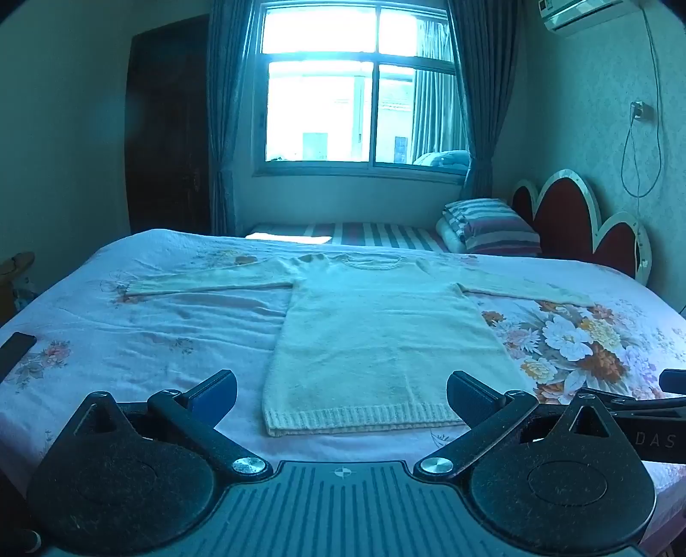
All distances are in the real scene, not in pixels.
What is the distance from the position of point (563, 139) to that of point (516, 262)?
1483mm

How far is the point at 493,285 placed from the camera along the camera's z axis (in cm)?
73.8

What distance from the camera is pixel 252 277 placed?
0.720m

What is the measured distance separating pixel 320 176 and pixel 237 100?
2.857ft

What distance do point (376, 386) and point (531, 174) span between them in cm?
238.7

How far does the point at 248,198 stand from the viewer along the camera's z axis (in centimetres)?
234.3

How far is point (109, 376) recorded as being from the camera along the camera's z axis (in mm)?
379

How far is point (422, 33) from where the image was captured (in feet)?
6.058

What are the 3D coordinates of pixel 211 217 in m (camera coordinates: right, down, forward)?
(-1.019, -0.624, 2.301)

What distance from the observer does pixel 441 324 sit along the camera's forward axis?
56.4 cm

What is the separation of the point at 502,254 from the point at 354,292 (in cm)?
138.8

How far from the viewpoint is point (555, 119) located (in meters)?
1.619

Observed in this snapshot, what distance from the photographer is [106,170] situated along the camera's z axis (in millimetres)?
2017

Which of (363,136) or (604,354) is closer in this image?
(604,354)

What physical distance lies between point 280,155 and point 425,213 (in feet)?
4.048

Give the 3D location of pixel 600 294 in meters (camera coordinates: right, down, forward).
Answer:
(0.754, -0.010, 0.720)

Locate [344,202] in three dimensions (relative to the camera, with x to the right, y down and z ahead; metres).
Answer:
(0.014, -0.726, 2.383)

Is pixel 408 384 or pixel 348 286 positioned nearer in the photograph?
pixel 408 384

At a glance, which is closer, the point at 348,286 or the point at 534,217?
the point at 348,286

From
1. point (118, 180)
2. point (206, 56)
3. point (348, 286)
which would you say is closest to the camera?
point (348, 286)

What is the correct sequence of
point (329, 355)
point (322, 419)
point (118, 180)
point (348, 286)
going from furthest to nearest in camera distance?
1. point (118, 180)
2. point (348, 286)
3. point (329, 355)
4. point (322, 419)

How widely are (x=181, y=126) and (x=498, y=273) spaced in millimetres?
2500

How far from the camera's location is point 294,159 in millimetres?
2284
